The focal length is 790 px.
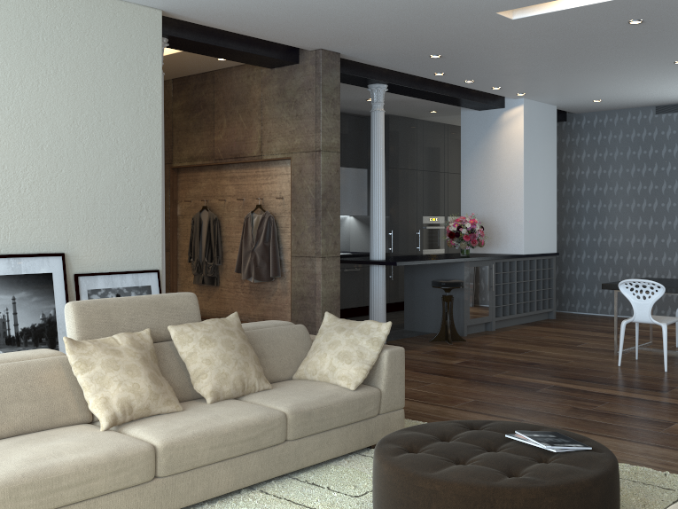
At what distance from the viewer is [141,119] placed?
5949 millimetres

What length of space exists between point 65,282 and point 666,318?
5344 millimetres

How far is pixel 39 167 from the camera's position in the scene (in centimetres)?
537

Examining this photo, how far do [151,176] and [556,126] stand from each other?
265 inches

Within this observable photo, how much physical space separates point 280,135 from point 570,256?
586 centimetres

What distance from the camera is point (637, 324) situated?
7.72 meters

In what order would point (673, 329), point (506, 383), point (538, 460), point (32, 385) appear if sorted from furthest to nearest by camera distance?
1. point (673, 329)
2. point (506, 383)
3. point (32, 385)
4. point (538, 460)

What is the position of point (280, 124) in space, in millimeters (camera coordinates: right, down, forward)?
(-580, -1289, 7763)

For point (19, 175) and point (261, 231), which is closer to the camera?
point (19, 175)

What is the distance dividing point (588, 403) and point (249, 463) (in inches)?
119

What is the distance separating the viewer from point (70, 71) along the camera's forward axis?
5511mm

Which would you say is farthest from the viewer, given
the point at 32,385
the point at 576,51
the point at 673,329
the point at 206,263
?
the point at 673,329

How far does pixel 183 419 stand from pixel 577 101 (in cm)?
826

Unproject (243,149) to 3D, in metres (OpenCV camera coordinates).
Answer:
(-0.99, -1.09, 8.15)

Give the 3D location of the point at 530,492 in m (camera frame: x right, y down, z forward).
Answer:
(0.71, 0.89, 2.95)

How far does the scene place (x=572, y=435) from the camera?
12.0 ft

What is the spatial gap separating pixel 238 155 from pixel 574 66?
365cm

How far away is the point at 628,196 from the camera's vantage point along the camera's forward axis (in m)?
11.2

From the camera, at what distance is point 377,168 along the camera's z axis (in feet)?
28.6

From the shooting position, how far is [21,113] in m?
5.26

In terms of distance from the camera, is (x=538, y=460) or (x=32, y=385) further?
(x=32, y=385)

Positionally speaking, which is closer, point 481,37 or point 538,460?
point 538,460

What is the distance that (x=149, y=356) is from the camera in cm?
406
